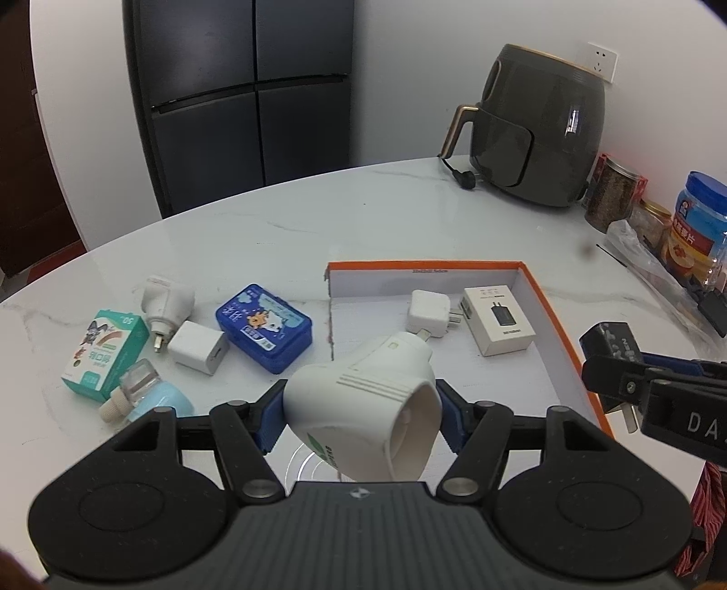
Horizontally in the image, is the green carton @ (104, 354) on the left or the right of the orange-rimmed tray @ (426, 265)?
left
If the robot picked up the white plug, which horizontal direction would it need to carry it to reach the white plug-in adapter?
right
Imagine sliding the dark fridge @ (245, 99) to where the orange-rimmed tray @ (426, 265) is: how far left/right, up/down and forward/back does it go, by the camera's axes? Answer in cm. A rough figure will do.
right 50 centimetres, then down 73 centimetres, then back 66 centimetres
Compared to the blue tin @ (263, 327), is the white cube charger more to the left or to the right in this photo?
right
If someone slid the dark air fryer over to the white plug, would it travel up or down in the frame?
down
